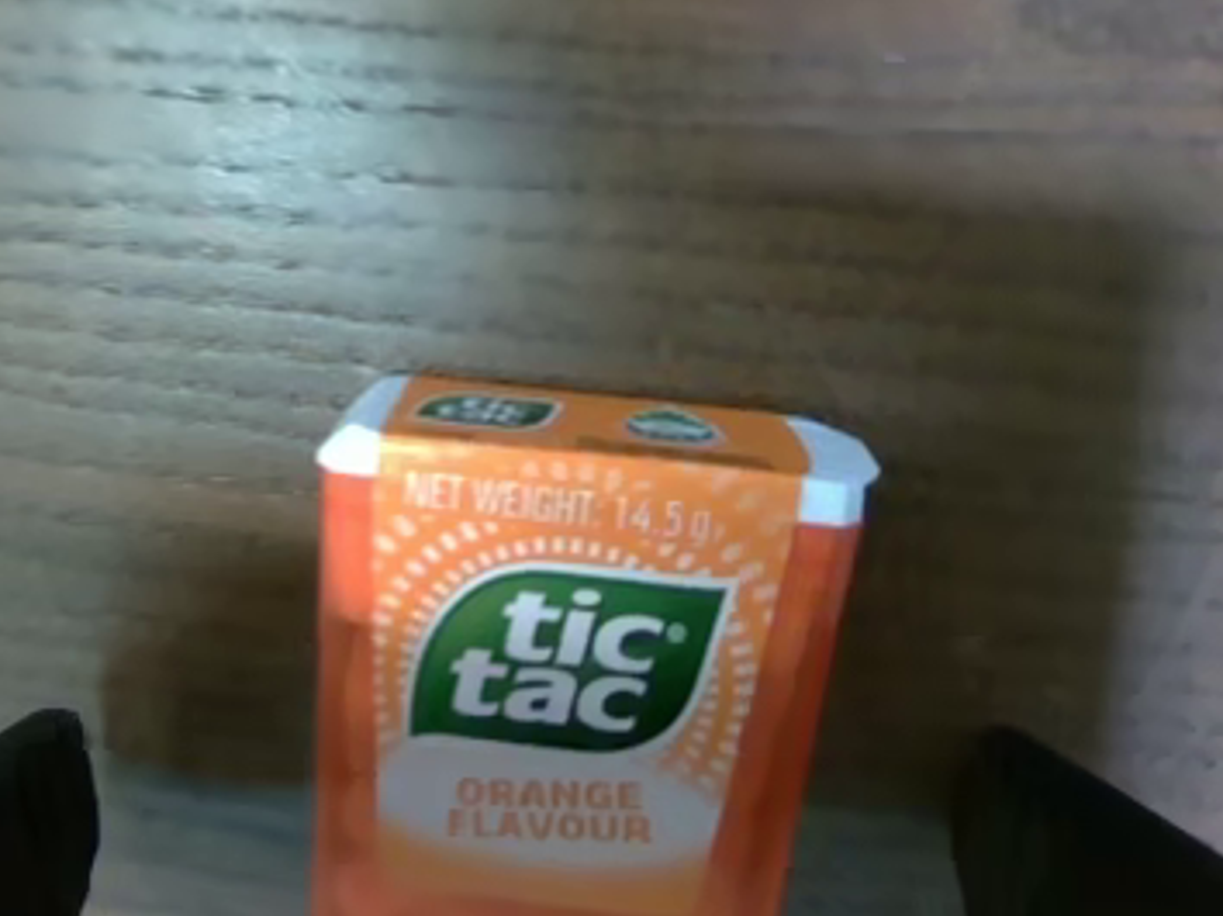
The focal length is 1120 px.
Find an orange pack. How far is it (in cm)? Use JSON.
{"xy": [589, 547], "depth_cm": 7.8}
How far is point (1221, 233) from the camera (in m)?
0.085
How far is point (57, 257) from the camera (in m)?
0.092
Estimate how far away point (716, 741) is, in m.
0.082
